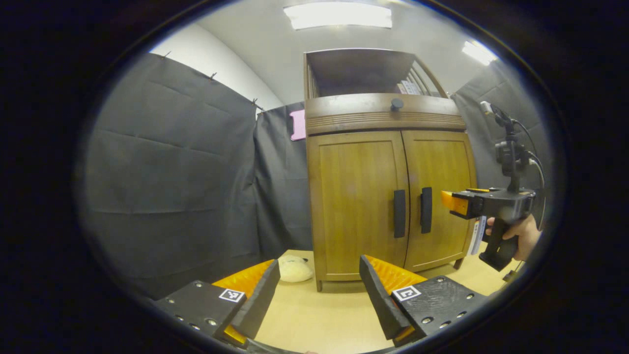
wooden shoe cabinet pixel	x=388, y=147
